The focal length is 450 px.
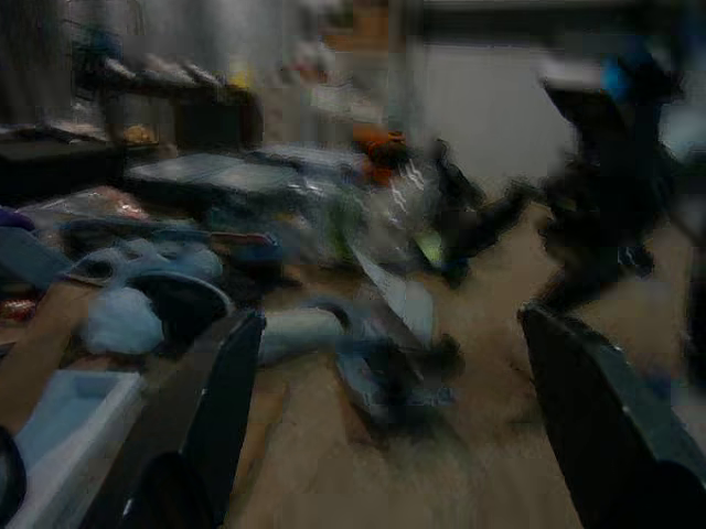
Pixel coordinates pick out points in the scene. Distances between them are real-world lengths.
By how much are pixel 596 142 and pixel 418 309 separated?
180 millimetres

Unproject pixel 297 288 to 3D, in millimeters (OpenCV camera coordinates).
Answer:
(-59, 24, 421)

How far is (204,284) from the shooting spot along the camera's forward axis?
1.052 feet

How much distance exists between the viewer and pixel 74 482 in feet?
0.65

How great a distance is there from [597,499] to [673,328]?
1.226 feet

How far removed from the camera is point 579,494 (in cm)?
8.1

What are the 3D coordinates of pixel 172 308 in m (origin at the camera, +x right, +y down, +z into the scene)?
(-0.131, 0.032, 0.314)

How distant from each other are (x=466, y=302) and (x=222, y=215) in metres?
0.27

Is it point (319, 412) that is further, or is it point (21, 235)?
point (21, 235)

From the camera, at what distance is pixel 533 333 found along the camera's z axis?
0.10 metres

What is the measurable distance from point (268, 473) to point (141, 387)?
10.1 cm

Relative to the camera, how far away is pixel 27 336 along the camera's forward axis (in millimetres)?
265

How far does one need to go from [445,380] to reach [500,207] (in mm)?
124

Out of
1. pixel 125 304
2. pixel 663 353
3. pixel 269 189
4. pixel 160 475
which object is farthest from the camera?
pixel 269 189

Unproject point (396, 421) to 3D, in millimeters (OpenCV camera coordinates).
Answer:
(21, 92, 262)

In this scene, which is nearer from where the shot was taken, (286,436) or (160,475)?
(160,475)

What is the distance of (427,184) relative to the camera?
1.548 ft

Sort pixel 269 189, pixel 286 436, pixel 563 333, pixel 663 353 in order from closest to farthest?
pixel 563 333 → pixel 286 436 → pixel 663 353 → pixel 269 189

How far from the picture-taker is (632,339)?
14.09 inches

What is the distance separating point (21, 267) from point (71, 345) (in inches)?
4.22

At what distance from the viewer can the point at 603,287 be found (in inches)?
10.77

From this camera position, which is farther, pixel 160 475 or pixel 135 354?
pixel 135 354

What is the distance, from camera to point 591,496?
3.04 inches
